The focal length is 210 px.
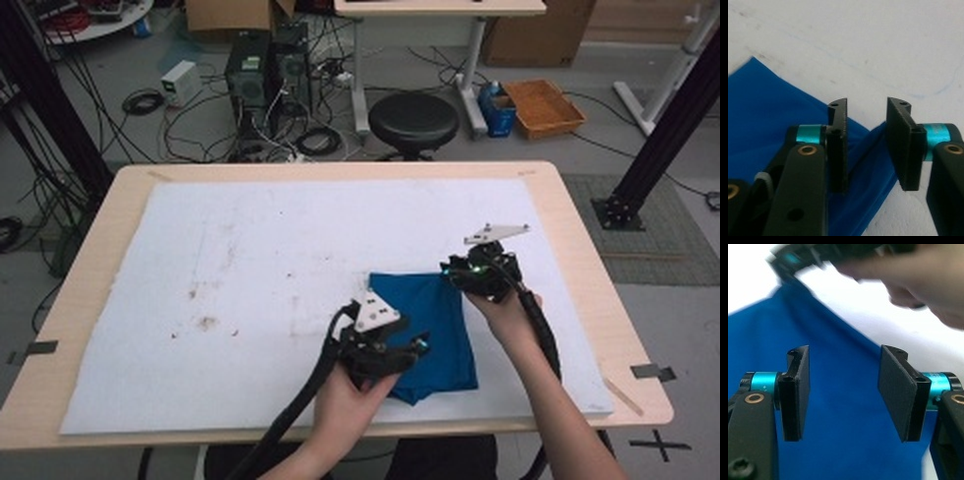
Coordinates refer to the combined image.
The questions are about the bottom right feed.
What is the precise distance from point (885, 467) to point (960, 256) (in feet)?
0.52

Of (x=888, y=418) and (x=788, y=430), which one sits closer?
(x=788, y=430)

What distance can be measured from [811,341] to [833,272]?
0.18 meters

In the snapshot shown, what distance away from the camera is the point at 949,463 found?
0.07 m

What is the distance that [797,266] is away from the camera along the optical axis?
0.17m

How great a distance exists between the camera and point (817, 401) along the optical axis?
17.8 centimetres

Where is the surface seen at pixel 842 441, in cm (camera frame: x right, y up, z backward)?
(-0.3, -6.0, -16.3)

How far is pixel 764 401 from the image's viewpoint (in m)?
0.07

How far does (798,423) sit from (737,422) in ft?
0.10

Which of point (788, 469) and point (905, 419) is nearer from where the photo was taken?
point (905, 419)

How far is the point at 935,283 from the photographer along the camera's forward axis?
0.16 m

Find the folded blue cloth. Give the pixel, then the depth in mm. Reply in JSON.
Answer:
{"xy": [844, 377], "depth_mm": 202}

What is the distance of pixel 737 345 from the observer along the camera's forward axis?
0.19 meters

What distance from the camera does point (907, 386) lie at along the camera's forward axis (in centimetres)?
8.6

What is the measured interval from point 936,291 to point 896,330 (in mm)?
115

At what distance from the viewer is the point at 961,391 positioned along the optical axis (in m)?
0.08

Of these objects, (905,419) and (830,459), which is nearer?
(905,419)

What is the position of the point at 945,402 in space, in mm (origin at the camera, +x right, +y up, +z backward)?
(33, -14, -74)
